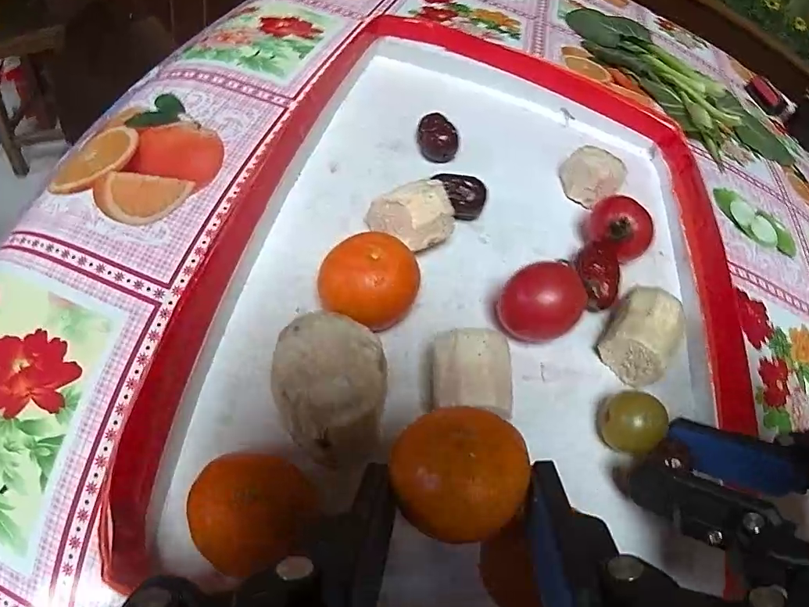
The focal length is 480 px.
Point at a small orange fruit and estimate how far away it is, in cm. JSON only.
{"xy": [369, 277], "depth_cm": 14.7}
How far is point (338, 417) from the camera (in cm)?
12.2
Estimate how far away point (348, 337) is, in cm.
13.2
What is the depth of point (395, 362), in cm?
16.2
